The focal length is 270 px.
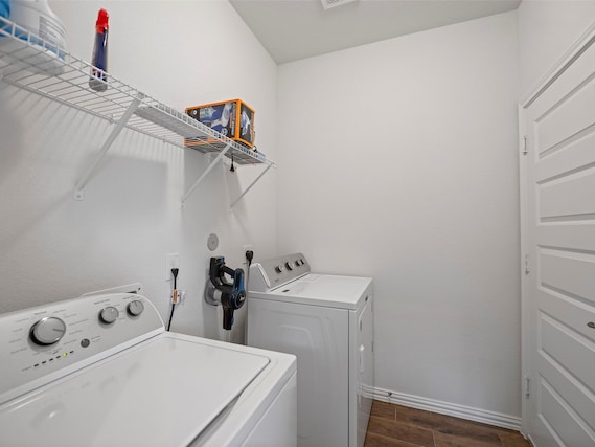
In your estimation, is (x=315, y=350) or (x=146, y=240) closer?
(x=146, y=240)

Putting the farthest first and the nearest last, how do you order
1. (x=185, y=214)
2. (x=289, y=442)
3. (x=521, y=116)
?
(x=521, y=116)
(x=185, y=214)
(x=289, y=442)

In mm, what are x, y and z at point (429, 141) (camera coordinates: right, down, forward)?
(1027, -637, 2092)

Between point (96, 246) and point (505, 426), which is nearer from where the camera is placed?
point (96, 246)

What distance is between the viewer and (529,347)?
1.75 m

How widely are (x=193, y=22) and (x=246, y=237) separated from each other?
137 centimetres

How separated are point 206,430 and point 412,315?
73.6 inches

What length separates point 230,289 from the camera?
1.45 meters

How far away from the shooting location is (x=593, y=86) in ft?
3.89

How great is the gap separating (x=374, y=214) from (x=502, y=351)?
1300mm

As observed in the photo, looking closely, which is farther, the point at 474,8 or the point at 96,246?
the point at 474,8

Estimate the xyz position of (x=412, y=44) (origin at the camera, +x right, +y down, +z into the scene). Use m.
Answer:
(0.93, -1.44, 2.16)

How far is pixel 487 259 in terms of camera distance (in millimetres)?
1932

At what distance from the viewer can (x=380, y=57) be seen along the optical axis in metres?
2.24

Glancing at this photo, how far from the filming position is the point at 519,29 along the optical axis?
1.88 m

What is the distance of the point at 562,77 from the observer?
1.40 metres

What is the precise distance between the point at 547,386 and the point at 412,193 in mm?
1405

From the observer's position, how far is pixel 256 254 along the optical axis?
219 centimetres

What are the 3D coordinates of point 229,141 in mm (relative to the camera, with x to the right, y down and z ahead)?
(-331, -397, 1300)

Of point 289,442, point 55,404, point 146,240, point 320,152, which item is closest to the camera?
point 55,404

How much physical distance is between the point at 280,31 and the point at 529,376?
3051mm

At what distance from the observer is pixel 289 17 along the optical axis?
2001mm

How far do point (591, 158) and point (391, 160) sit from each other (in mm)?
1149
